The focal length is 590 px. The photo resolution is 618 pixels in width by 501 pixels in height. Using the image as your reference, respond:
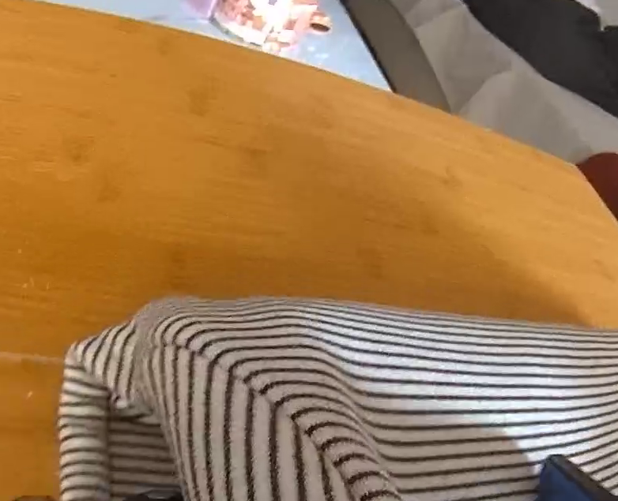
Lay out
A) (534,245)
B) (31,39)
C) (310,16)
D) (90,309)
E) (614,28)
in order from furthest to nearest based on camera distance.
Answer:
(614,28), (310,16), (534,245), (31,39), (90,309)

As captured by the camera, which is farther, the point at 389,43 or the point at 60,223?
the point at 389,43

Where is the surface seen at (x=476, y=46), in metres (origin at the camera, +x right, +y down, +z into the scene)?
(0.430, -0.562, 1.492)

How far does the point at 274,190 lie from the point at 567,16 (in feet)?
4.57

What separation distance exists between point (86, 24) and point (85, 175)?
14.3cm

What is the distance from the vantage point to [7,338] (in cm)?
16.9

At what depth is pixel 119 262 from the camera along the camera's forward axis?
211 mm

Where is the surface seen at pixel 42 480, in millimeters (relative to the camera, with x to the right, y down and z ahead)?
(-76, 60, 143)

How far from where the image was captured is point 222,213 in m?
0.25

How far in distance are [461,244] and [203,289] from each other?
0.16m

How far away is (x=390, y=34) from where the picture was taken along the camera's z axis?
2.06 meters

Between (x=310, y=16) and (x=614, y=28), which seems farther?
(x=614, y=28)

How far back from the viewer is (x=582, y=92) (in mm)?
1277

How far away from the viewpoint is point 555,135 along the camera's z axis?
1.15 meters

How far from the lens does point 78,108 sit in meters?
0.26

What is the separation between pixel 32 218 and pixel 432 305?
18.0cm

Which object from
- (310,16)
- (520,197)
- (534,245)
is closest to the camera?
(534,245)

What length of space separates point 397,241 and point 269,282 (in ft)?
0.28

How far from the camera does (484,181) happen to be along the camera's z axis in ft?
1.30

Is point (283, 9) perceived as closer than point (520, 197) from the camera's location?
No

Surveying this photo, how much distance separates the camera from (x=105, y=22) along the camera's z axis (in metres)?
0.33

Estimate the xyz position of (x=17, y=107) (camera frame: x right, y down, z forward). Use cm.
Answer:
(-13.6, -6.9, 24.7)

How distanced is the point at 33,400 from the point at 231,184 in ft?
0.47
